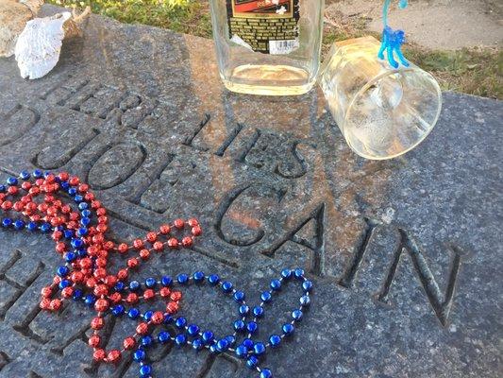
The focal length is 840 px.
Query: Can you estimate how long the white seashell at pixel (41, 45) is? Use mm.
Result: It comes to about 68 millimeters.
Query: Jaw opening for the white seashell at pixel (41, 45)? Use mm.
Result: roughly 41 millimeters
